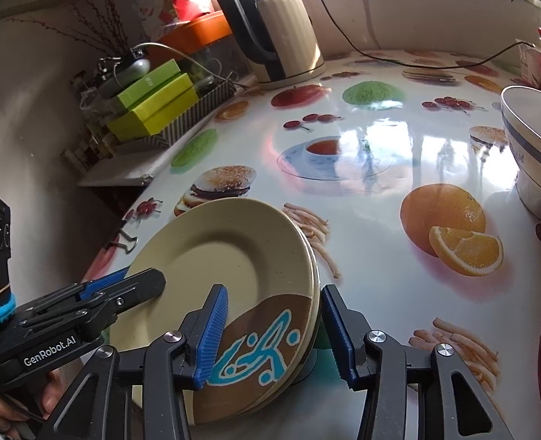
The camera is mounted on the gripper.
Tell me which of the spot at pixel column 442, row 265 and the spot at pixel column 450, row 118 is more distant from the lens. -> The spot at pixel column 450, row 118 is the more distant one.
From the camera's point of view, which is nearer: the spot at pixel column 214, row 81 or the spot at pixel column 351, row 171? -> The nearer one is the spot at pixel column 351, row 171.
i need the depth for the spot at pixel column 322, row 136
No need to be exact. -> It's about 23 centimetres away.
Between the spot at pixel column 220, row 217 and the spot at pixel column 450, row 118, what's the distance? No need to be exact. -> Straight line: 25 centimetres.
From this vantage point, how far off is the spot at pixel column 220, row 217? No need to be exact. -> Looks like 16 centimetres.
